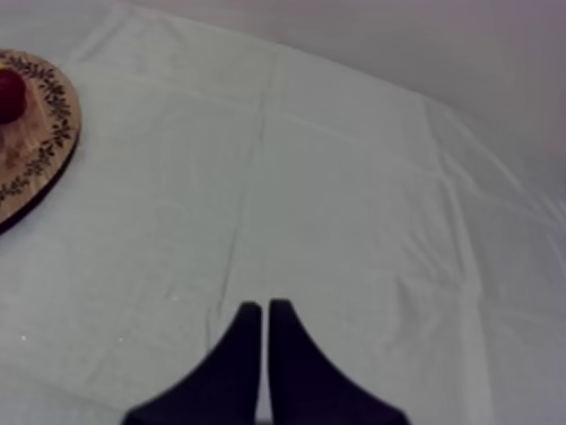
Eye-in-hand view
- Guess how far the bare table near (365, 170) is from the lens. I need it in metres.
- 0.449 m
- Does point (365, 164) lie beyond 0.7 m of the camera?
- No
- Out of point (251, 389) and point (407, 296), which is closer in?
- Point (251, 389)
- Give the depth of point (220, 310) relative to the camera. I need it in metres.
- 0.292 m
